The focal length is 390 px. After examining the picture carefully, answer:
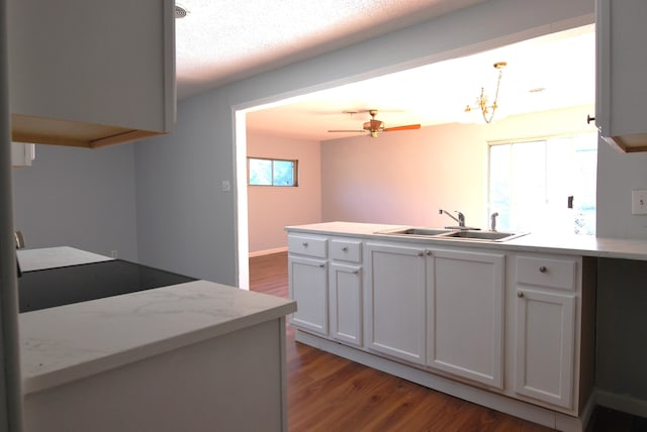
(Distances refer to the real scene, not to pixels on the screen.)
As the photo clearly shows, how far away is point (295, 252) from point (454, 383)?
1.35 metres

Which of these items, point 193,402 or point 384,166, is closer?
point 193,402

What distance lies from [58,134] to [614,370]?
8.47 feet

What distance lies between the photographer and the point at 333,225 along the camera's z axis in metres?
2.99

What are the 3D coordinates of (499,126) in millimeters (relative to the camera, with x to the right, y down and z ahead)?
(2817, -1429, 6156)

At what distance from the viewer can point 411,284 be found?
2234 millimetres

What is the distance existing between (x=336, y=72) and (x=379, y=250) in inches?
58.4

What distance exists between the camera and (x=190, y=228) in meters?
4.26

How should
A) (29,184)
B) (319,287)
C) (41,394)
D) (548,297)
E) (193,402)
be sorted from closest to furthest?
(41,394), (193,402), (548,297), (319,287), (29,184)

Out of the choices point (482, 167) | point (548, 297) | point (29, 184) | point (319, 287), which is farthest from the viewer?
point (482, 167)

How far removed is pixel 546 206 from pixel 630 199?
14.3ft

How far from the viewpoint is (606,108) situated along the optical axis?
75 cm

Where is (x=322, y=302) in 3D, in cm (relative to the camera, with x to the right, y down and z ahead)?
(0, 60, 269)

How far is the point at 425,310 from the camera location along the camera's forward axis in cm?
218

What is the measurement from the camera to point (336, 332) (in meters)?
2.62

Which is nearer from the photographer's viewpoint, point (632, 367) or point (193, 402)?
point (193, 402)

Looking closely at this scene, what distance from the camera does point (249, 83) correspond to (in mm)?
3598

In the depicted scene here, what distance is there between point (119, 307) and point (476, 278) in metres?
1.66

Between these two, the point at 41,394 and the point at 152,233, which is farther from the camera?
the point at 152,233

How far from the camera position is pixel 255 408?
922mm

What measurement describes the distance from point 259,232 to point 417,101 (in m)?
3.92

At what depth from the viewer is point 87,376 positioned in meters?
0.65

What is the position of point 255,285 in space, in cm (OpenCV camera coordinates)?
(-85, 87, 482)
